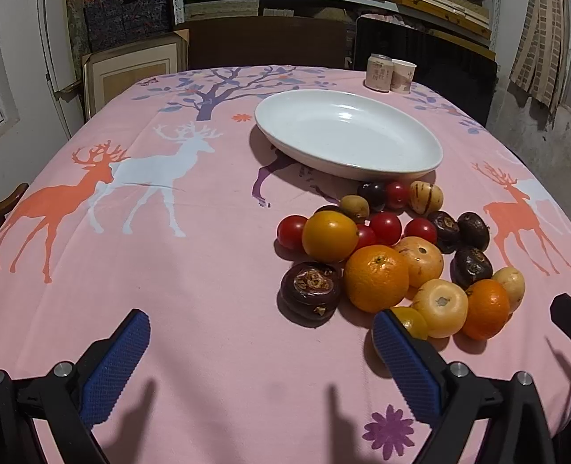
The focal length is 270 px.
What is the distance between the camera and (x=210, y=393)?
13.6 centimetres

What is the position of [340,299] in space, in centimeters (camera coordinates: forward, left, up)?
(19.1, -4.1, -4.9)

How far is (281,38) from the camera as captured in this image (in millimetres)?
1160

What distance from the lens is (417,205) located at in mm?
252

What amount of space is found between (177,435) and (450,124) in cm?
65.3

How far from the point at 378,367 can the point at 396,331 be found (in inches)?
3.30

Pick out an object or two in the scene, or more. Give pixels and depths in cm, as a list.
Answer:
- empty white oval plate [348, 135]: 36.7 cm

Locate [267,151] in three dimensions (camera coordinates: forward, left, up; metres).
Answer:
(0.328, 0.021, 0.100)

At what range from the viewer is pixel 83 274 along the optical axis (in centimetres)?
17.8

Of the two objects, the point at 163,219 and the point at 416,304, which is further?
the point at 163,219

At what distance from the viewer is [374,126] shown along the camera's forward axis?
0.40 m

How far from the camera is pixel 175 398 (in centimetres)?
13.0

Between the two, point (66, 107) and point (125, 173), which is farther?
point (66, 107)

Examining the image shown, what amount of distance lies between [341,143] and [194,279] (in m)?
0.26

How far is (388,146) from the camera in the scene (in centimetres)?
35.6

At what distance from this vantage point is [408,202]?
26.2cm

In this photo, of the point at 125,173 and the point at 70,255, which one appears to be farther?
the point at 125,173

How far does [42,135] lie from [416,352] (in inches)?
63.22
